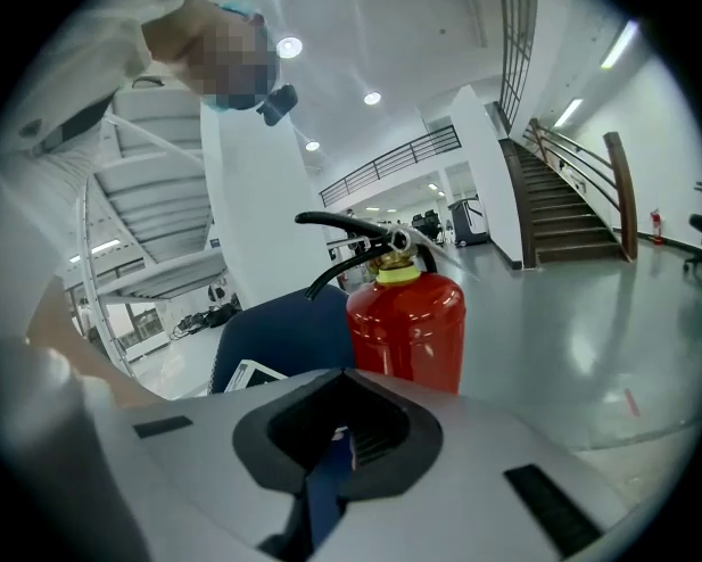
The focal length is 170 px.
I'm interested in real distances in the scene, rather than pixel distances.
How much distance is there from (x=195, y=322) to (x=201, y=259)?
1186 millimetres

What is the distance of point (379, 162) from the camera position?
15.089ft

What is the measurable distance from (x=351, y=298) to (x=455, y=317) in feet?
0.341

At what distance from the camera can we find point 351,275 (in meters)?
3.096

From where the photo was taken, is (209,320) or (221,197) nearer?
(221,197)

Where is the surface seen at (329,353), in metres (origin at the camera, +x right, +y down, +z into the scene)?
(-0.047, 0.157, 0.355)

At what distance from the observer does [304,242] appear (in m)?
0.475

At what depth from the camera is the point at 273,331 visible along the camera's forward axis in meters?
0.326

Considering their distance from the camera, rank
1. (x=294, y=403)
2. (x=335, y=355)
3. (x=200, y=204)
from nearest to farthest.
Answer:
1. (x=294, y=403)
2. (x=335, y=355)
3. (x=200, y=204)

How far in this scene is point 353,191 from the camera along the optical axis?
17.823 feet

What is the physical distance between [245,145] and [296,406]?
58.6cm

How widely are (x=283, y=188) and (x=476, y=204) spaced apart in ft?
12.413

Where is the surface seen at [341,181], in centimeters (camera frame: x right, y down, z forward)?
(-30.1, -346.1, 550.1)

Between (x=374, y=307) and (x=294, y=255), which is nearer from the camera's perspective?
(x=374, y=307)

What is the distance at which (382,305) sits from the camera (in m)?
0.149

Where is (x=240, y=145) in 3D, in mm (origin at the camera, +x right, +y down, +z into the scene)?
(-297, -375, 348)

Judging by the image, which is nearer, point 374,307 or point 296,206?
point 374,307

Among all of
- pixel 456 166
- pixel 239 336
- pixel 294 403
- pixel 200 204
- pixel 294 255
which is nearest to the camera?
pixel 294 403

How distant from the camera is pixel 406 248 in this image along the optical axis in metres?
0.148

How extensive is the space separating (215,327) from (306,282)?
111.7 centimetres

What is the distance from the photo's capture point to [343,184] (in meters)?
5.551

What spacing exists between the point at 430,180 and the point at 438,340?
18.279ft

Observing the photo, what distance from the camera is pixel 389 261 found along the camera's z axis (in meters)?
0.165
